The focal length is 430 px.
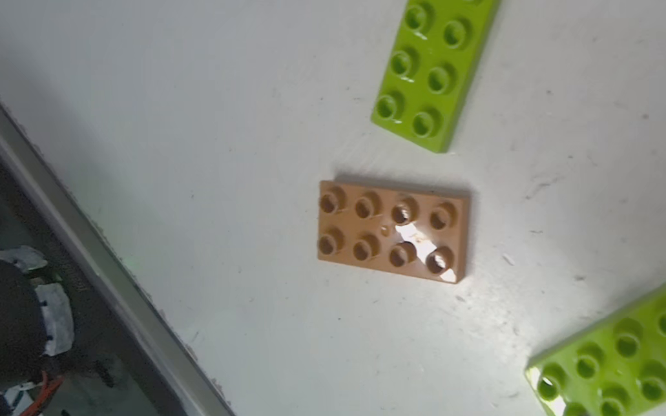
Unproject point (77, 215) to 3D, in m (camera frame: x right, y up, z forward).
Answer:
(-0.127, -0.002, 0.272)

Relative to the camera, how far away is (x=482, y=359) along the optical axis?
0.545 ft

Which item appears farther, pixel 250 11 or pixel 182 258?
pixel 182 258

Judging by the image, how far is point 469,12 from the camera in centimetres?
14.8

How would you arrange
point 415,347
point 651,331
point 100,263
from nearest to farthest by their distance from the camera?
point 651,331 → point 415,347 → point 100,263

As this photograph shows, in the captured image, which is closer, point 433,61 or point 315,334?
point 433,61

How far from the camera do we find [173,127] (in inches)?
9.11

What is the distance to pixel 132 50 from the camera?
238 mm

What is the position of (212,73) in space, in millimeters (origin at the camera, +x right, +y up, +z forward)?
(-51, 57, 216)

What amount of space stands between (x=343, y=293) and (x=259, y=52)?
0.10 m

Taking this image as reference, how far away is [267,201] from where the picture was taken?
20.9 centimetres

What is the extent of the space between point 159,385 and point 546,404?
189 mm

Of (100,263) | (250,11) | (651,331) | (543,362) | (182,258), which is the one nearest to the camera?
(651,331)

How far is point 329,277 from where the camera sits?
19.8 cm

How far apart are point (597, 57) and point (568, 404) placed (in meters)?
0.12

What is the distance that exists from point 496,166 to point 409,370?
8.7cm

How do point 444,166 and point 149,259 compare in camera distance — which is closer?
point 444,166

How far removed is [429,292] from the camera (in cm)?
17.4

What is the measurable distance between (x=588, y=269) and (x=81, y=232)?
0.825ft

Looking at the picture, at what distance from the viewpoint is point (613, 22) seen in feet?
0.42

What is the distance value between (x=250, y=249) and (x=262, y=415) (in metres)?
0.07

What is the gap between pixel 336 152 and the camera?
0.617 feet

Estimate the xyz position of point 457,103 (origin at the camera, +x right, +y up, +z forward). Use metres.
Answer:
(0.046, 0.036, 0.155)
